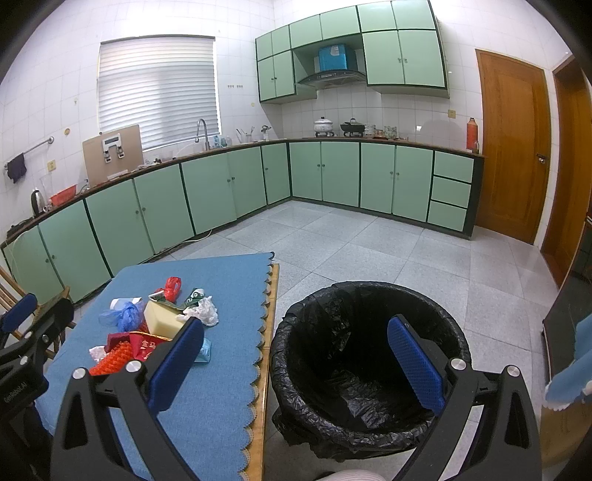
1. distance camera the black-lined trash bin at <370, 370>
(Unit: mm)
484 millimeters.
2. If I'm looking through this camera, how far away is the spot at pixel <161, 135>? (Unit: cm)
Looks like 184.4 centimeters.
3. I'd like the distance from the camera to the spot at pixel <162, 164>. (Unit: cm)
Roughly 152.9 centimeters from the viewpoint.
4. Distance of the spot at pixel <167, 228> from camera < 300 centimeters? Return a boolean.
True
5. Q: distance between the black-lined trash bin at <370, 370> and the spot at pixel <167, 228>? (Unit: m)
~1.874 meters
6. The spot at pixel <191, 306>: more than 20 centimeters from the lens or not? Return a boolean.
True
